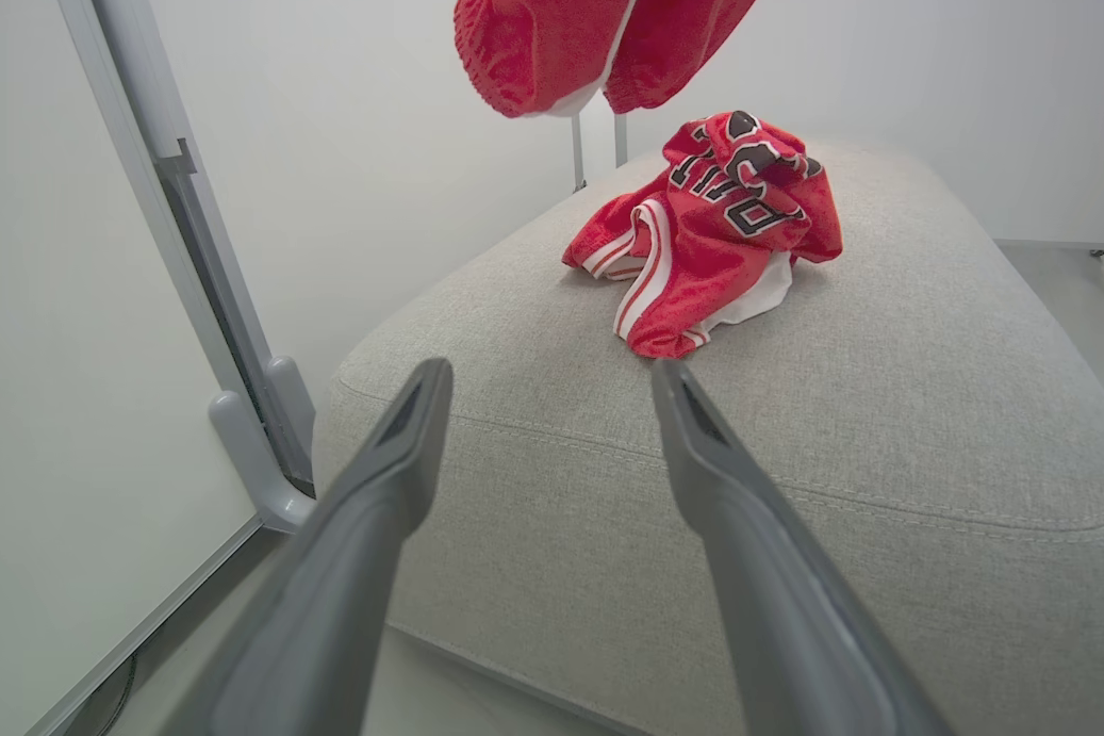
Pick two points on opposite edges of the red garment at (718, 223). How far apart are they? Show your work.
Real span ≈ 13.7 cm
Edge pixels: (621, 302), (805, 154)
Span in pixels = sqrt((805 - 621)^2 + (302 - 154)^2) = 236 px
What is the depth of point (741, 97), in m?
1.152
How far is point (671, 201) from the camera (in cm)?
35.3
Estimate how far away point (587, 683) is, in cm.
35.0
